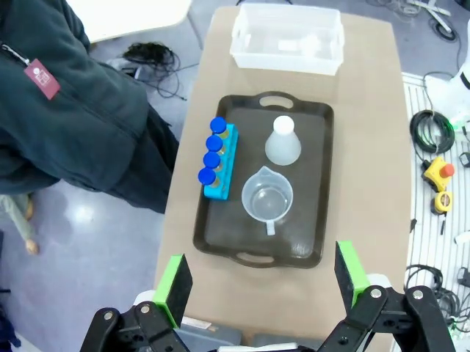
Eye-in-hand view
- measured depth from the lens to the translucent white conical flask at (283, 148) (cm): 54.6
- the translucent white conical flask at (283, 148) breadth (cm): 7.1
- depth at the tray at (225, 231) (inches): 23.8
